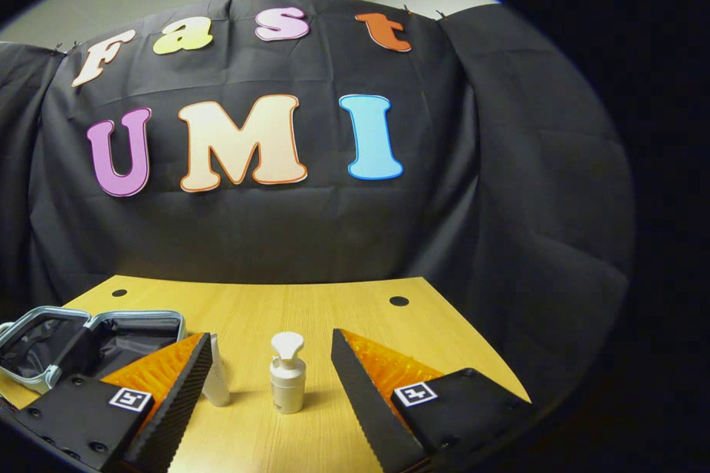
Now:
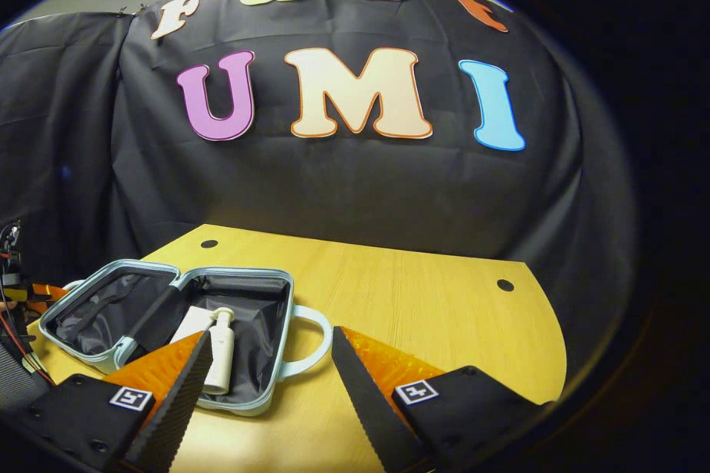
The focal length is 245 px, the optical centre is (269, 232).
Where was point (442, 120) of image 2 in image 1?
[317, 161]
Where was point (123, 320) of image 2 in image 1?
[48, 354]
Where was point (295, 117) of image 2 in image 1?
[184, 173]
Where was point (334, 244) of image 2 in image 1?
[229, 285]
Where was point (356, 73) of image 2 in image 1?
[239, 124]
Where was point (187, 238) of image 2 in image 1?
[100, 288]
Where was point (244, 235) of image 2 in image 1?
[150, 284]
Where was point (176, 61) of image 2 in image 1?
[88, 114]
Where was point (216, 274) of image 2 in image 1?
[122, 317]
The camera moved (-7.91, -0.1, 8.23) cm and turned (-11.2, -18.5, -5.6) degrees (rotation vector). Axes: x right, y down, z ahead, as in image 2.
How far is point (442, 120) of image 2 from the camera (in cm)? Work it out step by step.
In image 1: (317, 161)
Lens distortion: too large to triangulate
Estimated depth ≈ 44.6 cm
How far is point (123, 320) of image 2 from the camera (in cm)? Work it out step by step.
In image 1: (48, 354)
Lens distortion: too large to triangulate
Estimated depth ≈ 36.2 cm
